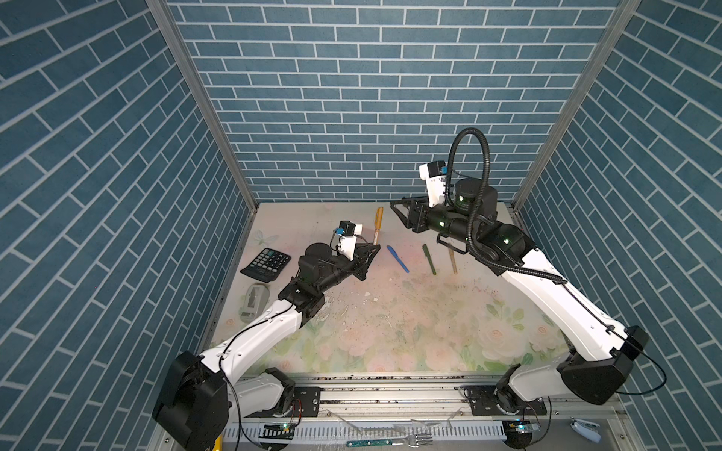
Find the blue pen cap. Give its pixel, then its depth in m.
(391, 250), 1.078 m
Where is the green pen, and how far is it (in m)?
(426, 250), 1.073 m
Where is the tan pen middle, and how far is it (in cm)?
(451, 248), 55.0 cm
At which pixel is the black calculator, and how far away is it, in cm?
(267, 266), 100.7 cm
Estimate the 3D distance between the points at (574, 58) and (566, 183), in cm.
38.3
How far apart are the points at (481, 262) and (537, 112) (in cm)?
74.3
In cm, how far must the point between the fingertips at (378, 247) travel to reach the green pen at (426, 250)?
37.8
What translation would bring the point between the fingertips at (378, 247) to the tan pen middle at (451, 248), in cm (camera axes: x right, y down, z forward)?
14.1, -0.9, -19.7
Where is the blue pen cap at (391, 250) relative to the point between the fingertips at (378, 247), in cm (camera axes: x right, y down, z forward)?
5.4, 3.4, 33.1
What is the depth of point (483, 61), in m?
0.82
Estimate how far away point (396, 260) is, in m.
1.06
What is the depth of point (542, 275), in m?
0.43
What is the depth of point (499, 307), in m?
0.94
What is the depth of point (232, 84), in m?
0.88
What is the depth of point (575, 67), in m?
0.84
